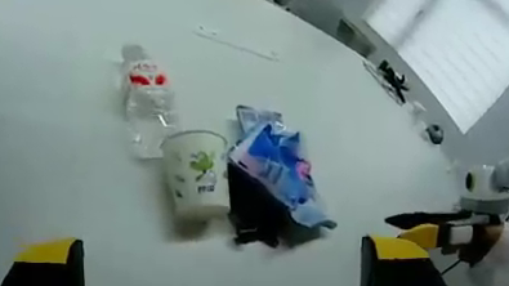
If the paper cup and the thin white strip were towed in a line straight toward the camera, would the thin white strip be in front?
no
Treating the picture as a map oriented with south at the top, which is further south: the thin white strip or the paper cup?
the thin white strip
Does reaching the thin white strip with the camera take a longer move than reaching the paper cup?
yes
